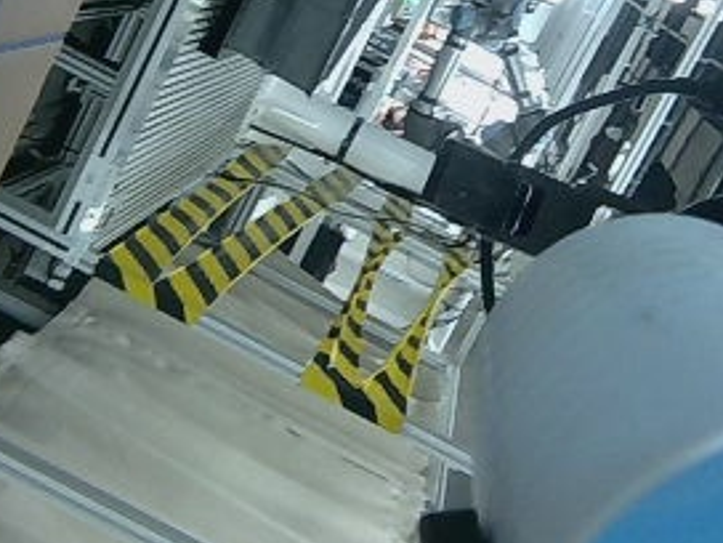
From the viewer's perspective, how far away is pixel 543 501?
138 millimetres

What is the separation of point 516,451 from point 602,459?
0.021 m

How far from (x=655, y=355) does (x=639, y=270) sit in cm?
3.2

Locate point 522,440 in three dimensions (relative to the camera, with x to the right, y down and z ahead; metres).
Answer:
(0.020, 0.021, 0.156)

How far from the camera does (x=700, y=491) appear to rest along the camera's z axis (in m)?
0.196

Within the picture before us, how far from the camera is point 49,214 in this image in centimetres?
200.9

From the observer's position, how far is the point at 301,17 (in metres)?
2.082

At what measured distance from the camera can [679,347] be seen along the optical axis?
0.150 m

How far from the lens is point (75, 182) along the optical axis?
6.504ft

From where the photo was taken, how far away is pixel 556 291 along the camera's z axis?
188mm

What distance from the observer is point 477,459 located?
0.173 m

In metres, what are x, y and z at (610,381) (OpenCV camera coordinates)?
(0.030, 0.013, 0.151)

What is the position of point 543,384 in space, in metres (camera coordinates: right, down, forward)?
(0.024, 0.015, 0.163)

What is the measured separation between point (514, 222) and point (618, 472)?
257 millimetres

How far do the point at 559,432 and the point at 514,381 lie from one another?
0.025 meters

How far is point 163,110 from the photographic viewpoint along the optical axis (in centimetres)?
210.0
